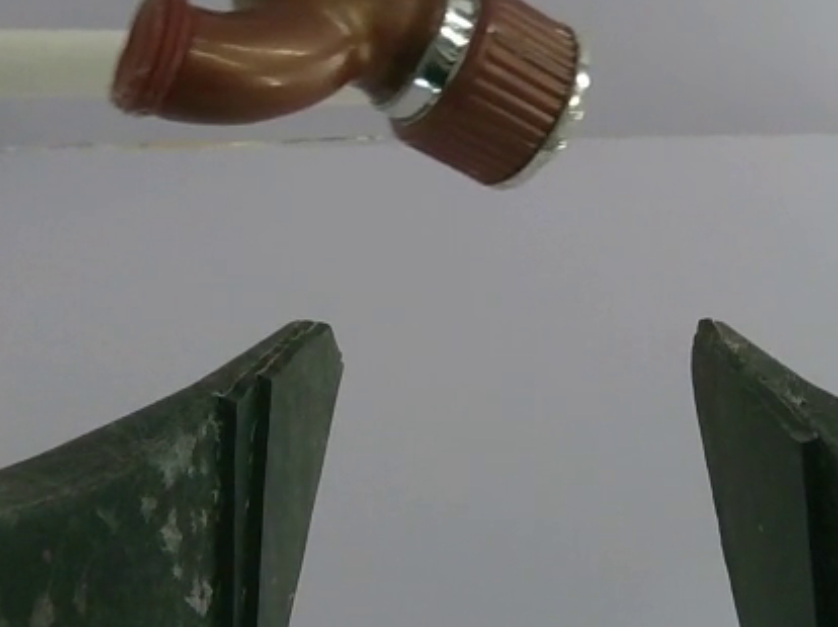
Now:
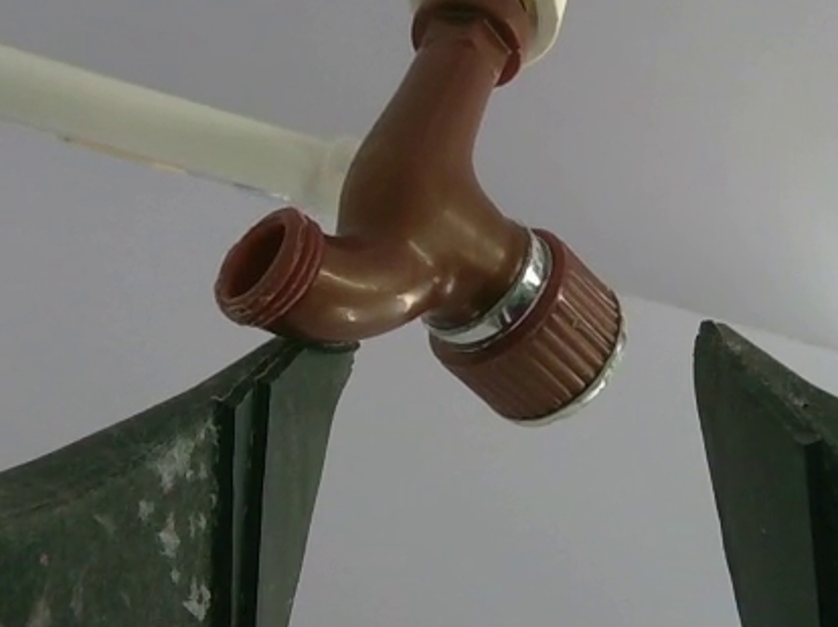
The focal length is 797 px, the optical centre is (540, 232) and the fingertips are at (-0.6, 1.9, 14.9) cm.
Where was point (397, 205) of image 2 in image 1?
out of view
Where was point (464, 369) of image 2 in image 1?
[424, 139]
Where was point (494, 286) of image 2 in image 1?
[415, 37]
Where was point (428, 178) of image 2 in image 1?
out of view
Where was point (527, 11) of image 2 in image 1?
out of view
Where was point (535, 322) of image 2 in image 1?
[474, 63]
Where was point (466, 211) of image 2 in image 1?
out of view
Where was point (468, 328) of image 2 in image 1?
[406, 91]
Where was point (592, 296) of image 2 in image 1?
[536, 28]
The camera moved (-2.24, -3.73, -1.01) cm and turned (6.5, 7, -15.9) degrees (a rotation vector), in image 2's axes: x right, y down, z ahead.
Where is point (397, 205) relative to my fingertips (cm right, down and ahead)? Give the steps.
Match in image 1: out of view, so can't triangulate
Estimated depth ≈ 14.5 cm
Right of the camera = (x − centre x) × depth ÷ focal length = (397 − 540) × 14.5 ÷ 797 = -2.6 cm
Down from the camera = (y − centre y) × depth ÷ focal length = (205 − 232) × 14.5 ÷ 797 = -0.5 cm
Offset = (right, down, depth) − fingertips = (-2.6, -0.5, 14.5) − (-0.6, 1.9, 14.9) = (-2.0, -2.4, -0.4) cm
Between the fingers? no
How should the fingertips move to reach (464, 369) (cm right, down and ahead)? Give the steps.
Match in image 1: (424, 139)
Lens distortion: small
With the camera's turn undone = (424, 139) rotated by (-6.5, -7, 15.9) degrees = (343, 186)
Parallax in y = 186 − 369 = -183 px
Pixels from centre = 186 − 232 = -46 px
Depth = (focal length × move down − pixels from centre × move ahead) ÷ parallax = (797 × (-3.73) − (-46) × (-1.01)) ÷ (-183) = (-2972.81 − 46.46) ÷ (-183) = -3019.27 ÷ (-183) = 16.5 cm
Right of the camera = (x − centre x) × depth ÷ focal length = (464 − 540) × 16.5 ÷ 797 = -1.6 cm
Down from the camera = (y − centre y) × depth ÷ focal length = (369 − 232) × 16.5 ÷ 797 = 2.8 cm
Offset = (right, down, depth) − fingertips = (-1.6, 2.8, 16.5) − (-0.6, 1.9, 14.9) = (-1.0, 0.9, 1.6) cm
Between the fingers? maybe
